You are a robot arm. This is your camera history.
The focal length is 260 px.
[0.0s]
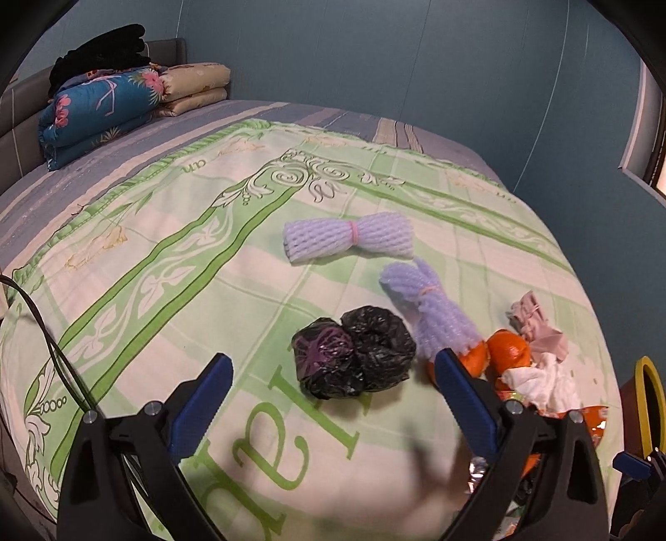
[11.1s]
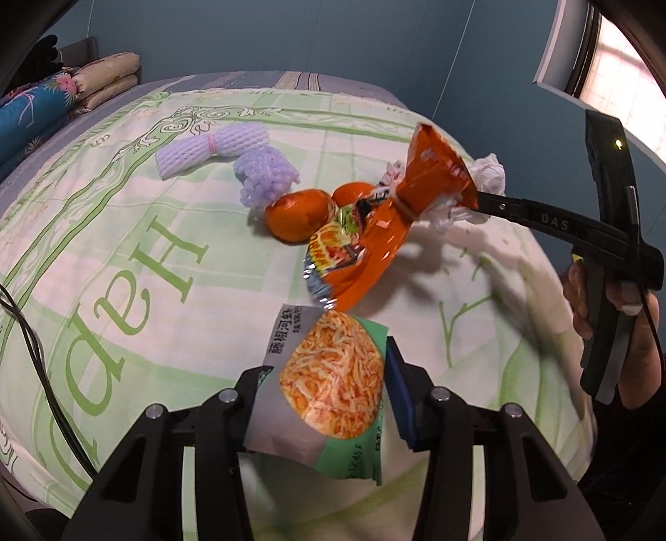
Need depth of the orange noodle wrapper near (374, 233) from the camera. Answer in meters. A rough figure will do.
0.15m.
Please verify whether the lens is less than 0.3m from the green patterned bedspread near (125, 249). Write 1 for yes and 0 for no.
1
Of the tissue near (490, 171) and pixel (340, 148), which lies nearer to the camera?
The tissue near (490, 171).
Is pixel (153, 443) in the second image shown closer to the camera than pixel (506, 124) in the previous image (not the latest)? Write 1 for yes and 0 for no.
1
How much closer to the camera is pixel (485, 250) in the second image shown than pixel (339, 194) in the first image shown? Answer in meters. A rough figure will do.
0.14m.
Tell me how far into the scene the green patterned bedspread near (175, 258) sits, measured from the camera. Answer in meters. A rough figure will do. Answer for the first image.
0.24m.
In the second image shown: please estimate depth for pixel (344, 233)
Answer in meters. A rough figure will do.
0.16m.
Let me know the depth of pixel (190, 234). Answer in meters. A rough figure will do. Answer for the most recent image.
0.19m.
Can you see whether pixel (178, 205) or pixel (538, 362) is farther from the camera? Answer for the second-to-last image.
Pixel (178, 205).
